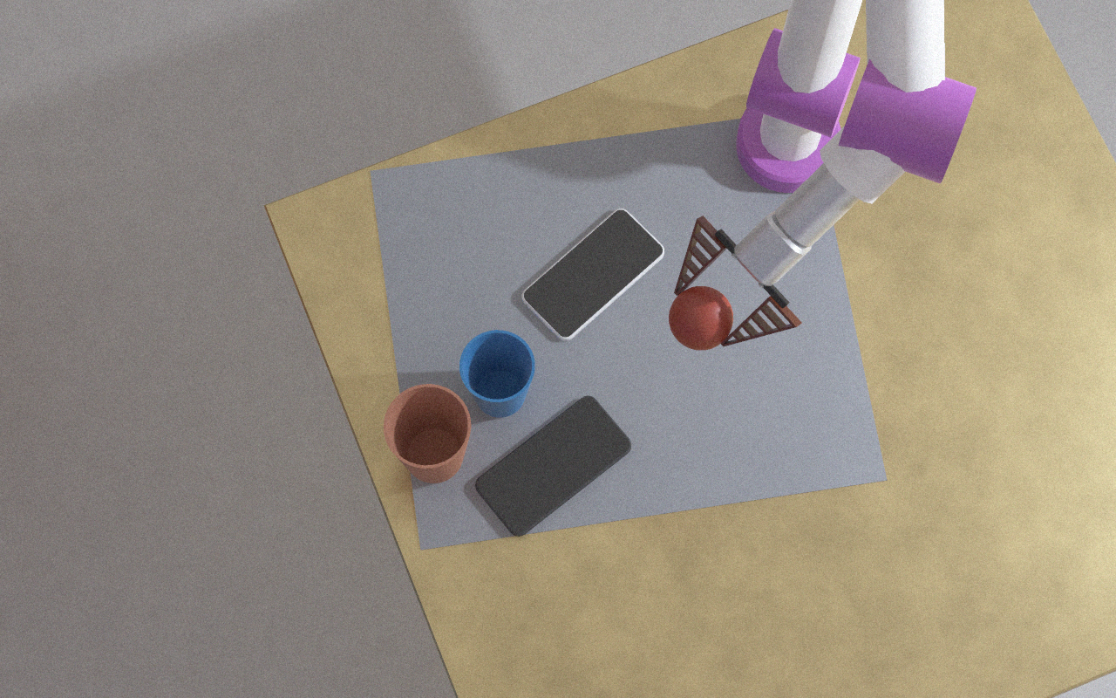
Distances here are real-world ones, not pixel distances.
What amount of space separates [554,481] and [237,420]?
0.926 meters

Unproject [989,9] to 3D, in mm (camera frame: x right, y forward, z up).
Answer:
(469, 2214, 369)

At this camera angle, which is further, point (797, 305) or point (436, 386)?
point (797, 305)

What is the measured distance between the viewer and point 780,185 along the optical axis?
212.5 centimetres

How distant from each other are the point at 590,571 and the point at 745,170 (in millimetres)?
458

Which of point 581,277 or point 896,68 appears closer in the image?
point 896,68

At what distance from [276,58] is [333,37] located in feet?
0.295

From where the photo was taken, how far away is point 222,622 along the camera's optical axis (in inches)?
108.72

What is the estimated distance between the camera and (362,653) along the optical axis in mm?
2747

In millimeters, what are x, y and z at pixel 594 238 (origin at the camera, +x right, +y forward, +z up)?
(38, 2122, 115)

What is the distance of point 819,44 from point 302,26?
131.5 centimetres

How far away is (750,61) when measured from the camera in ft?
7.203

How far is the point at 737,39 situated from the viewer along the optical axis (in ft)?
7.230

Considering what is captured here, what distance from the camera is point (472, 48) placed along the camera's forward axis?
303.0cm

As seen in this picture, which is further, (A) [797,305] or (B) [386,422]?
(A) [797,305]

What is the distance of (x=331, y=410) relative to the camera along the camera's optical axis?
112.40 inches

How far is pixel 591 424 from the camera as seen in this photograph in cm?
205.9
